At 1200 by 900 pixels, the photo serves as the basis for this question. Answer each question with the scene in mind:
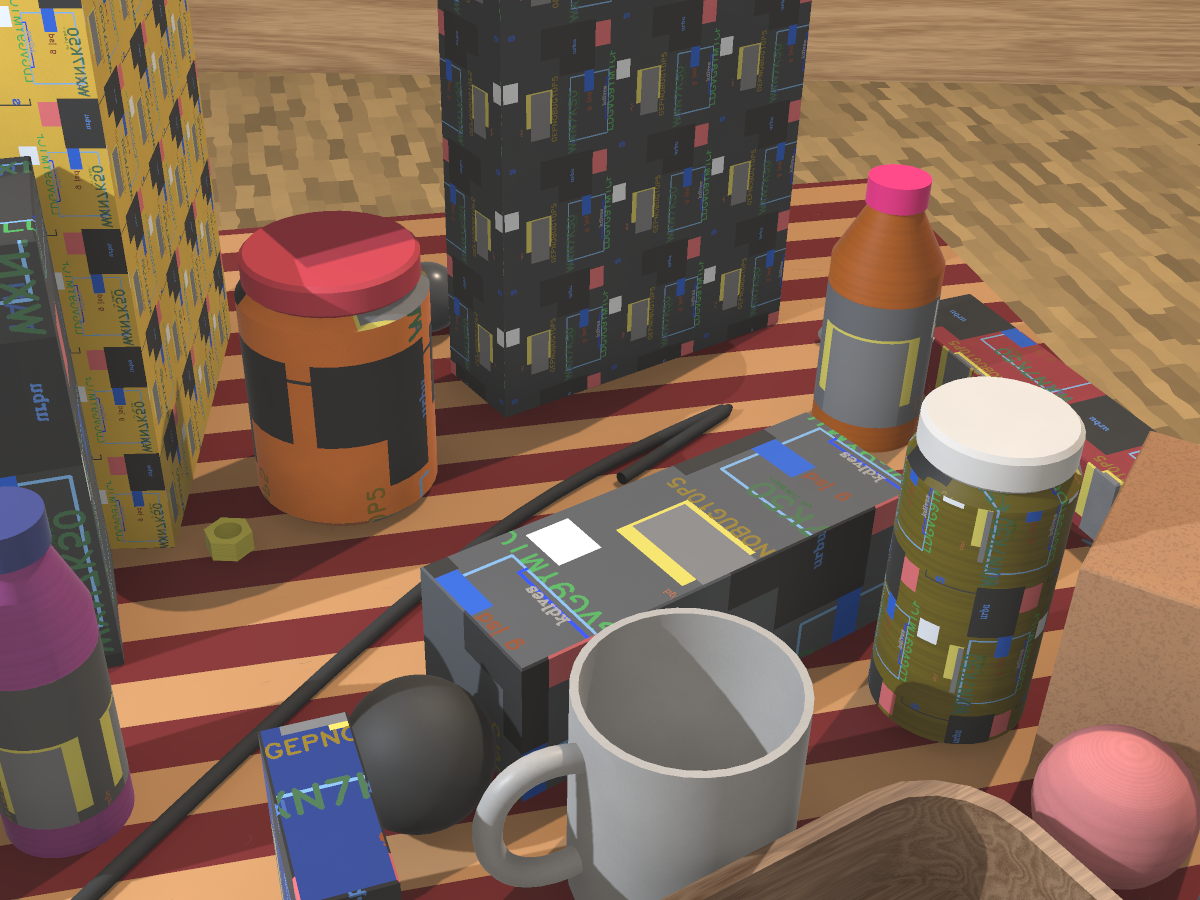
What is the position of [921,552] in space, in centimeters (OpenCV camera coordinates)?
(11.7, 3.7, 53.8)

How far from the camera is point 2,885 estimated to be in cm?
51.4

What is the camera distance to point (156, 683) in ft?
1.967

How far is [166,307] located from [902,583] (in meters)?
0.349

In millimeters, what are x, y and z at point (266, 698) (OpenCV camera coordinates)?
(-135, 100, 594)

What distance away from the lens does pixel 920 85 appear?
11.108ft

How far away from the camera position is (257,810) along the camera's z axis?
545 millimetres

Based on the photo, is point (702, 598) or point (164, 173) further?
point (164, 173)

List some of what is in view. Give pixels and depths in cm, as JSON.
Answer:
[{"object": "jar", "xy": [975, 557], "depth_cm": 52.4}]

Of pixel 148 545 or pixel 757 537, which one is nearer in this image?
pixel 757 537

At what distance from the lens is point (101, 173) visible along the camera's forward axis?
1.870ft

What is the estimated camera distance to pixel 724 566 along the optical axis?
0.565 m

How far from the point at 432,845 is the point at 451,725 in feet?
0.174

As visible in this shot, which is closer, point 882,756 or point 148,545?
point 882,756

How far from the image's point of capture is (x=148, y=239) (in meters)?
0.633

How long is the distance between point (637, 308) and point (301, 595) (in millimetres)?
250

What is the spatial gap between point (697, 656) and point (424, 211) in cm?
232.5

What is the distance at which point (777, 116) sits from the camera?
30.79 inches
